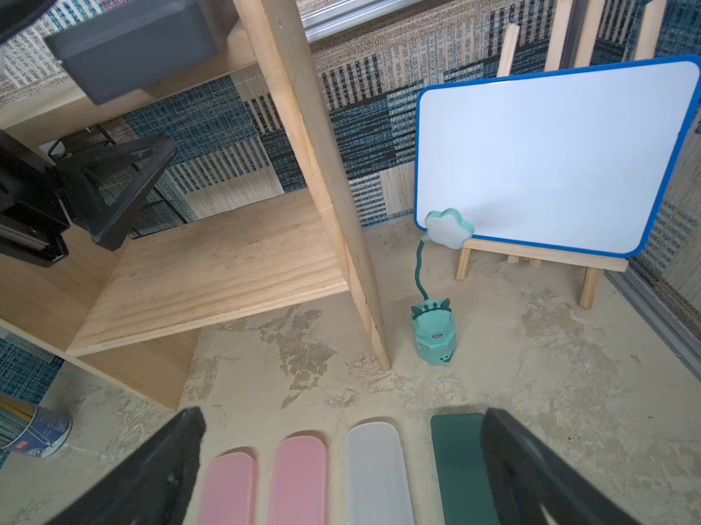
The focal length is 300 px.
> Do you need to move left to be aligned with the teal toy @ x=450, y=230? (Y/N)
N
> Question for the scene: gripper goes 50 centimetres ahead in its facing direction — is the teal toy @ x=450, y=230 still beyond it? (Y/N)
N
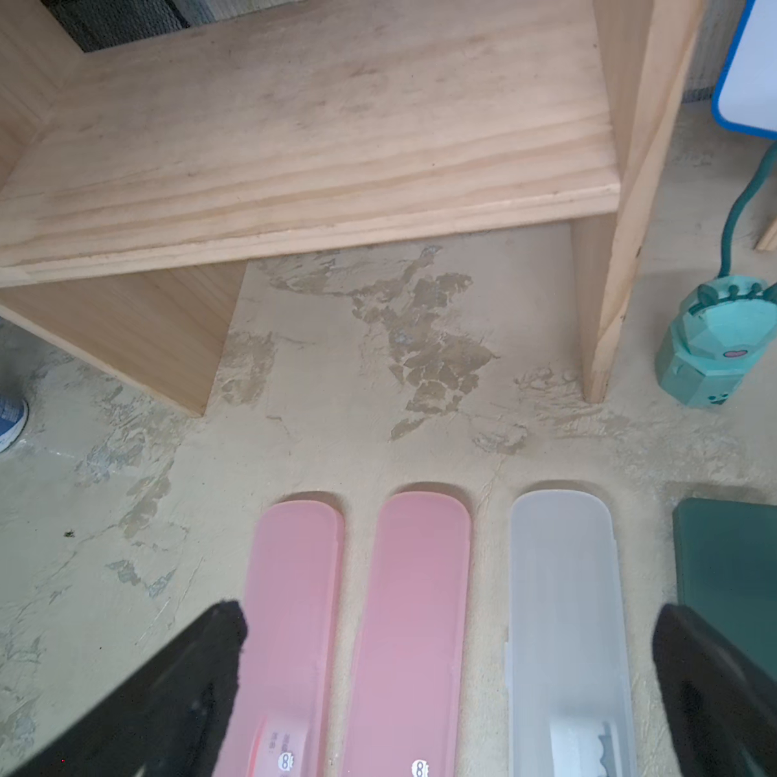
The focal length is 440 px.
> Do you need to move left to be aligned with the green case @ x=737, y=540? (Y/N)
N
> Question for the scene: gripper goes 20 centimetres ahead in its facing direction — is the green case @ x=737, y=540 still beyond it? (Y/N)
N
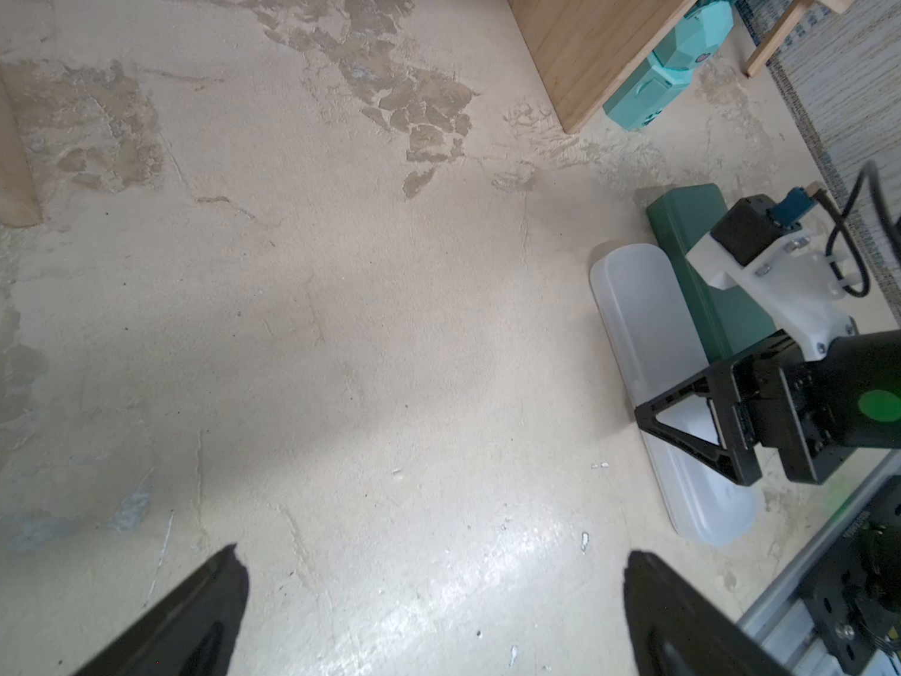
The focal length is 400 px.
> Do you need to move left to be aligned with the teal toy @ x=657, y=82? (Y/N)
N
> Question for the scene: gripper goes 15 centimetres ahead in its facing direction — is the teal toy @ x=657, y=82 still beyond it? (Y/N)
Y
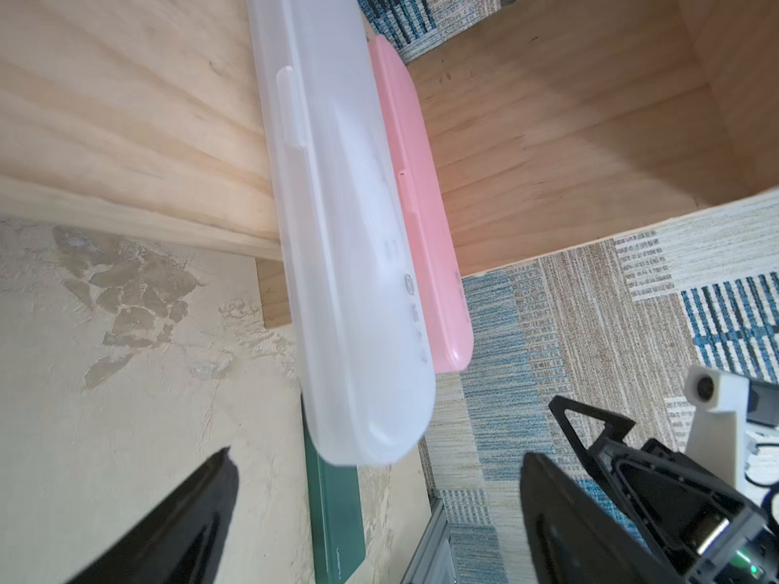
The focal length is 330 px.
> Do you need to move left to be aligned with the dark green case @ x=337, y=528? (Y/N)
Y
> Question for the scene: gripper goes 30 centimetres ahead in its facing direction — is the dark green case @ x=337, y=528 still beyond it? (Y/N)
N
